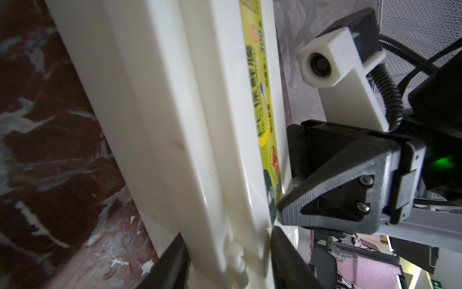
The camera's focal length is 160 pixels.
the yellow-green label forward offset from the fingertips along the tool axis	2.7 cm
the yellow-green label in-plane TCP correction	Right by 1.8 cm, up by 7.0 cm
